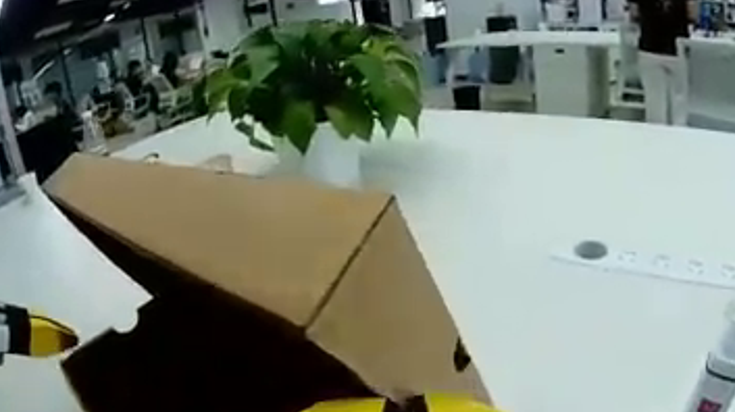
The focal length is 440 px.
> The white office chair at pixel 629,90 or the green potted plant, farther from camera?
The white office chair
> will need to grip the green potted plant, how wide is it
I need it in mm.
292mm
